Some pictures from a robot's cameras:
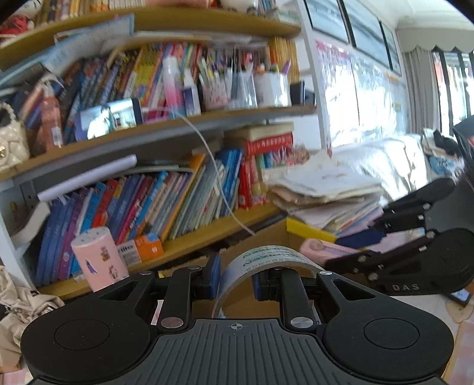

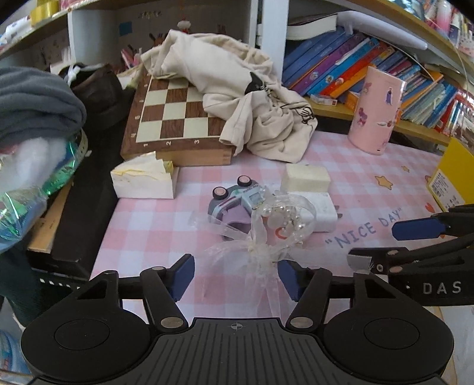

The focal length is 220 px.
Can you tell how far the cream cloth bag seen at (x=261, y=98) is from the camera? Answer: 27.7 cm
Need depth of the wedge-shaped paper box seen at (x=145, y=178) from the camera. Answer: 23.6 cm
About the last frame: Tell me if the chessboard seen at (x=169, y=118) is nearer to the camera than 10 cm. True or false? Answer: false
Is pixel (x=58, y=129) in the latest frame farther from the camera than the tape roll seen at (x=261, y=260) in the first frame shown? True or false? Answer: true
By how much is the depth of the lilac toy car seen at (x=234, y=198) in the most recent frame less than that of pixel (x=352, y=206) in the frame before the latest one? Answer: 31.2 cm
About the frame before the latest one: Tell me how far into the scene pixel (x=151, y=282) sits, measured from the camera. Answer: 8.5 cm
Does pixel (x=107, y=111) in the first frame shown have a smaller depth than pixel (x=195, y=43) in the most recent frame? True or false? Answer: false
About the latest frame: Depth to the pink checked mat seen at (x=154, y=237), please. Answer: 21.6 cm
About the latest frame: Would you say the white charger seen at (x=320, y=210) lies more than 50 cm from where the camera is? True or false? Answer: false
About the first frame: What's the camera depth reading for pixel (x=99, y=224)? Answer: 44.3 cm
